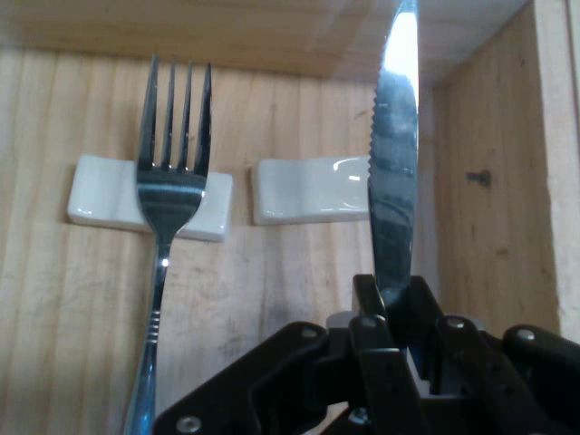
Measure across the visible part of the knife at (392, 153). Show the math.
Actual size ≈ 1.4 cm
Opposite edges: (370, 153), (417, 154)
Size in the image = √((417 − 370)² + (154 − 153)²) = 47 px
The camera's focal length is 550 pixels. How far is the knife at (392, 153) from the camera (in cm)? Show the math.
Depth = focal length × actual size ÷ size in the image = 550 × 1.4 ÷ 47 = 16.4 cm
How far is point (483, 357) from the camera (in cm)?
11.7
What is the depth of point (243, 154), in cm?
29.0
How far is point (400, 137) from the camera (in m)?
0.164
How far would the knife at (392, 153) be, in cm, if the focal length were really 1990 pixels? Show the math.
Depth = focal length × actual size ÷ size in the image = 1990 × 1.4 ÷ 47 = 59.3 cm
